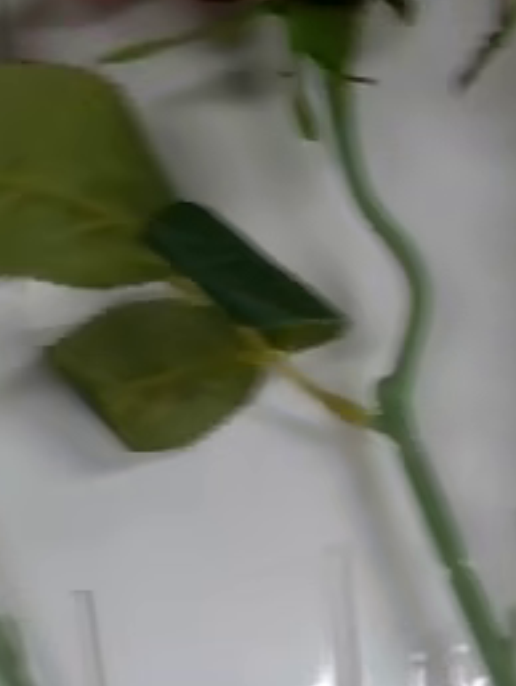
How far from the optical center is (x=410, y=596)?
0.248m

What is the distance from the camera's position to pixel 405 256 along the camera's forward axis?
238 mm

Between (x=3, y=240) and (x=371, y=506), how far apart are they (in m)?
0.103

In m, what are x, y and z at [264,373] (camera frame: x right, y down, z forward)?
(0.001, 0.007, 0.230)

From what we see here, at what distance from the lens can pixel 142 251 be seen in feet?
0.688

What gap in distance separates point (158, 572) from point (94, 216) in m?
0.080

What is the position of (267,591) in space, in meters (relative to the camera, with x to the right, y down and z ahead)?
(0.002, 0.057, 0.237)

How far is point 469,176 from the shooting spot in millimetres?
245

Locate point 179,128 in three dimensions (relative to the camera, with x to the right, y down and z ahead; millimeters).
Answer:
(-17, -44, 224)

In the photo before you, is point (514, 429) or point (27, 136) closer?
point (27, 136)

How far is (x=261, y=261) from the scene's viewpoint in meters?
0.210

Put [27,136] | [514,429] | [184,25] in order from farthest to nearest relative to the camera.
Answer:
1. [514,429]
2. [184,25]
3. [27,136]

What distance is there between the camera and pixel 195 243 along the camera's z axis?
20.7cm

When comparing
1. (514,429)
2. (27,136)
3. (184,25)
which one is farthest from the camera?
(514,429)

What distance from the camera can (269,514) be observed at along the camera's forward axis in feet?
0.775

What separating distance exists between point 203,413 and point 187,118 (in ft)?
0.205

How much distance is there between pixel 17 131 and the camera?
0.195m

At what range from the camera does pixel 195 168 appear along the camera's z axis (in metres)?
0.226

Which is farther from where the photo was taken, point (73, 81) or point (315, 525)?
point (315, 525)

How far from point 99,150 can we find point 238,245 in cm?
3.2

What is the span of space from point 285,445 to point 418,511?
1.44 inches

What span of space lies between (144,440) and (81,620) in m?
0.047
